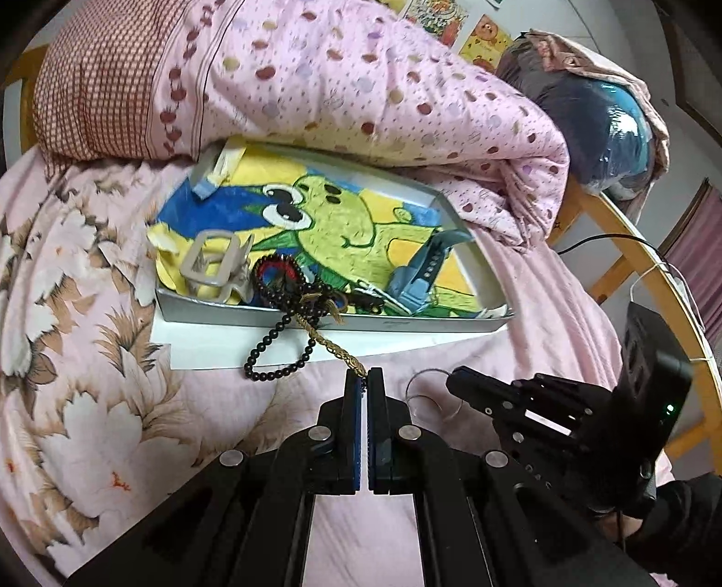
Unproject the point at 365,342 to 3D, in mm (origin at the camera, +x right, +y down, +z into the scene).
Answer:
(3, 41, 231)

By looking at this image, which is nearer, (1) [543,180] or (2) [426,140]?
(2) [426,140]

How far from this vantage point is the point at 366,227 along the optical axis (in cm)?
33.5

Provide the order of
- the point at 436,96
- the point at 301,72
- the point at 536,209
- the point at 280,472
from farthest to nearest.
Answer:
the point at 536,209
the point at 436,96
the point at 301,72
the point at 280,472

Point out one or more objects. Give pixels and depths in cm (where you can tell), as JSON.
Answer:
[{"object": "shallow grey cardboard tray", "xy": [389, 325], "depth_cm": 23.3}, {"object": "fine gold chain", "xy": [333, 351]}, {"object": "glossy black bead strand", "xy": [276, 358]}]

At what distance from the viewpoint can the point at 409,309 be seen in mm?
262

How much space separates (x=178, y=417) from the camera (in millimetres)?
134

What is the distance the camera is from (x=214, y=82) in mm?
196

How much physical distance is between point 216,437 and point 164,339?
0.079 metres

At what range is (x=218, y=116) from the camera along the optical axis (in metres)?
0.226

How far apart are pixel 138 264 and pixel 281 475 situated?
212mm

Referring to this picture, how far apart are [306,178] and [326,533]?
1.224ft

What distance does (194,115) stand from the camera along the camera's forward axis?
0.702 ft

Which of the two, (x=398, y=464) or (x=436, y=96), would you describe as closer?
(x=398, y=464)

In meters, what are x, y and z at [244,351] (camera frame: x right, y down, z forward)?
(-0.081, 0.040, 0.183)

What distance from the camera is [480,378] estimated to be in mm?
173

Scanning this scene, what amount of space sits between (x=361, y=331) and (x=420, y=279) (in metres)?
0.071

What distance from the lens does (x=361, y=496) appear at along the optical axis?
0.474ft
